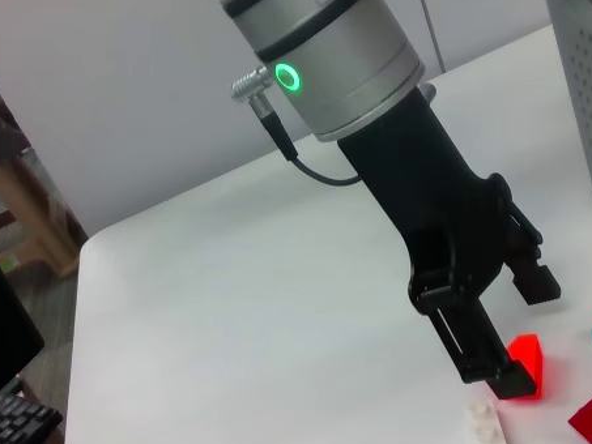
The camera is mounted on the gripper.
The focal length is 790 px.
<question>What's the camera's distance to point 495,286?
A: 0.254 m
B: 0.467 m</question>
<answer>B</answer>
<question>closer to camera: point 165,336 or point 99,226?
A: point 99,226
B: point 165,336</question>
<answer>B</answer>
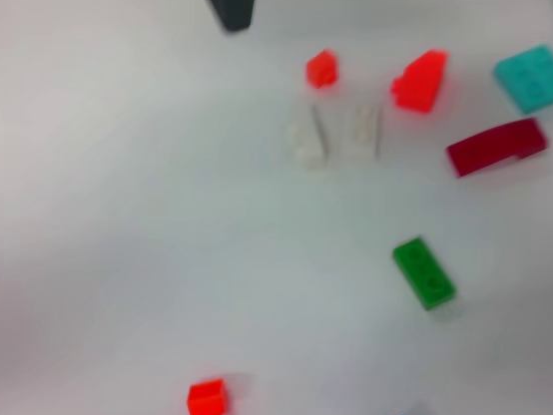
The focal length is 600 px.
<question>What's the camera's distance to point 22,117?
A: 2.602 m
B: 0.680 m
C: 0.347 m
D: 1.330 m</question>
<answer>C</answer>
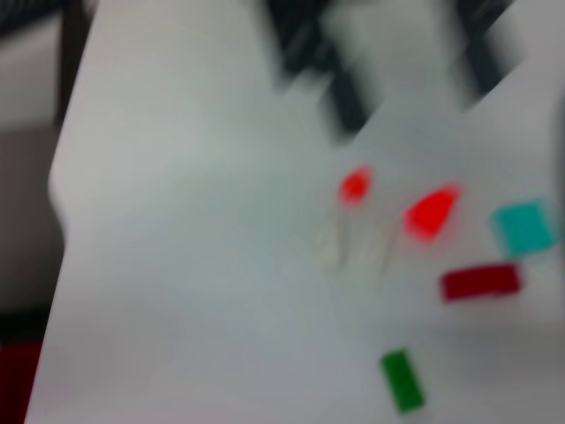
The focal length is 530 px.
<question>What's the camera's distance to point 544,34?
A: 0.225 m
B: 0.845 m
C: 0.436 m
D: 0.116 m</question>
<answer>C</answer>
